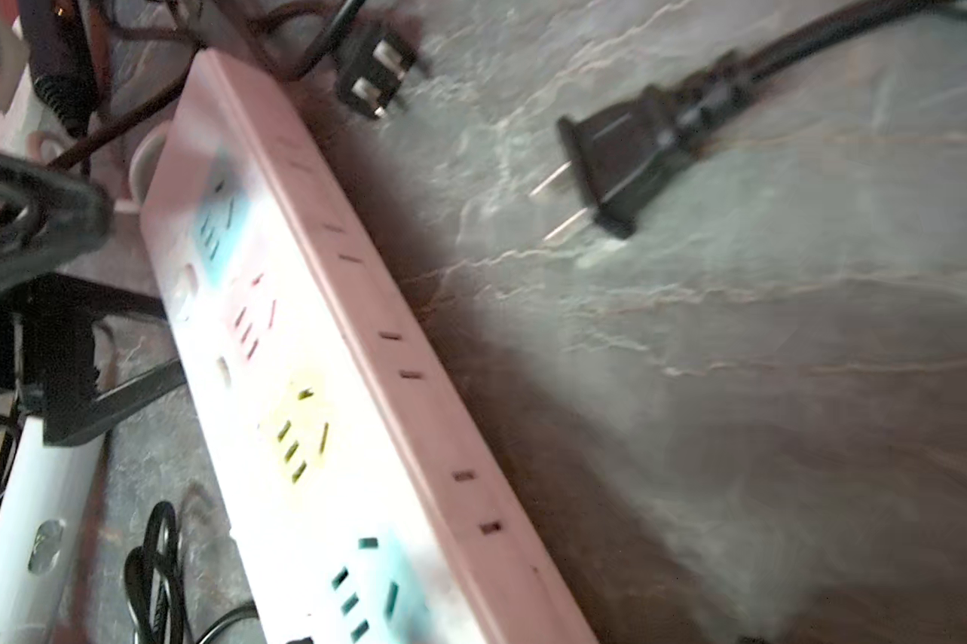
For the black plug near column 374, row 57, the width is 0.022 m.
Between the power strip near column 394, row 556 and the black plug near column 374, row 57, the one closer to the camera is the power strip.
